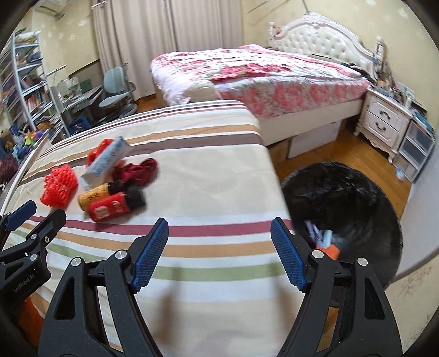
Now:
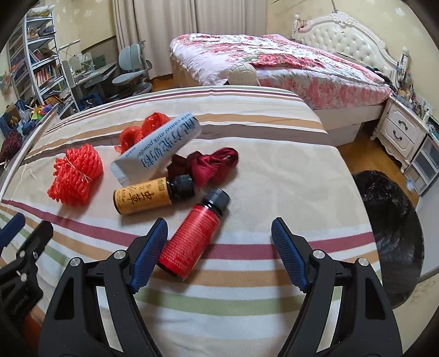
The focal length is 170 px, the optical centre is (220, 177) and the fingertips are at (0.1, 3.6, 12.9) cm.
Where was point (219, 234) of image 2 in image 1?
[129, 219]
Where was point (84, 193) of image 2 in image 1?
[64, 198]
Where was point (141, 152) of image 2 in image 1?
[94, 167]
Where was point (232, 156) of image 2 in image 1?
[152, 164]
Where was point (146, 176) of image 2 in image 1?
[99, 183]
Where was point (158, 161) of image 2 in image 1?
[103, 172]
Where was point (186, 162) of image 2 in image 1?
[120, 171]
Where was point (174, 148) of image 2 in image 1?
[112, 162]
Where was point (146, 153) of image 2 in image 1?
[96, 167]
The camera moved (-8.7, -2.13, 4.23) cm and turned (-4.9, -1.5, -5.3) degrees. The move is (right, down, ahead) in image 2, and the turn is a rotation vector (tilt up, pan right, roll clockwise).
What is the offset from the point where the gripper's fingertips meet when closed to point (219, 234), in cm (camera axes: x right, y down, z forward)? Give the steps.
Same point in image 1: (129, 219)
Lens distortion: too large to triangulate
Depth by eye ≈ 12.2 cm
Right of the camera ≈ 0.0 cm
Down from the camera ≈ 4.3 cm
From the fingertips = (right, down, depth) − fingertips = (0.0, 4.3, 12.2) − (0.1, 3.6, 12.9) = (-0.1, 0.7, -0.7) cm
Between the fingers? yes
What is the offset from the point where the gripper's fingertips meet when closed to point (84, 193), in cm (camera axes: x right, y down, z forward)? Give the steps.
Same point in image 1: (64, 198)
Lens distortion: noticeable, but triangulation still works here
Without the rotation = (64, 198) rotated by (4.9, 1.5, 5.3) degrees = (72, 169)
Shift in y = 169 − 193 = -24 px
Pixels from centre = 169 − 177 = -8 px
Depth = (focal length × move down − pixels from centre × move ahead) / shift = (170 × (-2.13) − (-8) × 4.23) / (-24) = (-362.1 − (-33.84)) / (-24) = -328.26 / (-24) = 13.7 cm
Right of the camera ≈ -14.5 cm
Down from the camera ≈ 1.7 cm
From the fingertips = (right, down, depth) − fingertips = (-14.5, 1.7, 13.7) − (0.1, 3.6, 12.9) = (-14.6, -1.9, 0.8) cm
Between the fingers? no
